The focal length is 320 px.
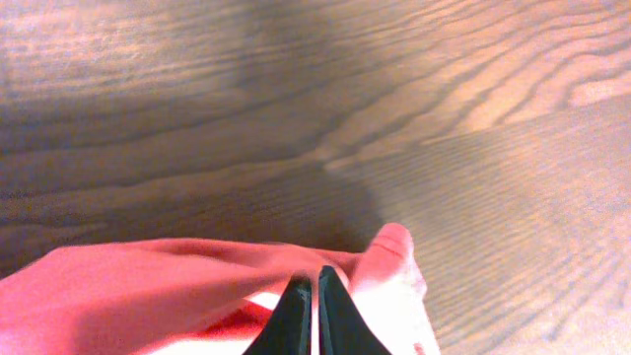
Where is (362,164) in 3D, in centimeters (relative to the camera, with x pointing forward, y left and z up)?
(22.7, -3.5, 0.8)

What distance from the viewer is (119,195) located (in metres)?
0.191

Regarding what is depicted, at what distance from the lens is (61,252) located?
0.586ft

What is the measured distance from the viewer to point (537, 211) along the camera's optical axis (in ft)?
0.854

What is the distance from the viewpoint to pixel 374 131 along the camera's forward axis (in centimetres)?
23.0

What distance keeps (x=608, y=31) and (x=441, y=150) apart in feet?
0.680

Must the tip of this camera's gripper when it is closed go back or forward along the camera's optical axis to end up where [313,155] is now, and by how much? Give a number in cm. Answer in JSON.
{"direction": "forward", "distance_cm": 12.4}

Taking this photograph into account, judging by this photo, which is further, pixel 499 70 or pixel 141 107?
pixel 499 70

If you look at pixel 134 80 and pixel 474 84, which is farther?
pixel 474 84

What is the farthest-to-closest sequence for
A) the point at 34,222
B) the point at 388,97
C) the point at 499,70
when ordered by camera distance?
the point at 499,70 → the point at 388,97 → the point at 34,222

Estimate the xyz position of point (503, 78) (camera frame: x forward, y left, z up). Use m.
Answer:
(0.259, -0.155, 0.080)

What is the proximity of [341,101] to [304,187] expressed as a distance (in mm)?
67

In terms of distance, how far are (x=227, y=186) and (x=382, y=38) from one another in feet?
0.506

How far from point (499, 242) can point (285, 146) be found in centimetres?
18.4

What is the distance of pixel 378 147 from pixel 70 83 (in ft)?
0.650

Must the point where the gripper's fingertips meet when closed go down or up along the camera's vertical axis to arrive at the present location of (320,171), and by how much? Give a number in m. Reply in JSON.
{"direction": "up", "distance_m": 0.038}

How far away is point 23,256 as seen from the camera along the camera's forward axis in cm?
17.8

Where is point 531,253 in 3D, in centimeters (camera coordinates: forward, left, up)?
(25.7, -17.8, -6.3)

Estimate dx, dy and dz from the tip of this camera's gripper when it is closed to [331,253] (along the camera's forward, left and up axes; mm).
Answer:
(120, -13, -17)

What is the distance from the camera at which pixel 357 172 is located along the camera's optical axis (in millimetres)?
226

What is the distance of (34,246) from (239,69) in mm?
158

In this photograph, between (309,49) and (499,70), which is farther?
(499,70)

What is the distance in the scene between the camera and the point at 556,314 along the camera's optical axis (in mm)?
260

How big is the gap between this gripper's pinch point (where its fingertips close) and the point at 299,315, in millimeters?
29

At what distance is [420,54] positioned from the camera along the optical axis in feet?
0.794

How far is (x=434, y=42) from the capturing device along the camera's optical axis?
0.245 metres

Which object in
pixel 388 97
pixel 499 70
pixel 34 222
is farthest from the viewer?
pixel 499 70
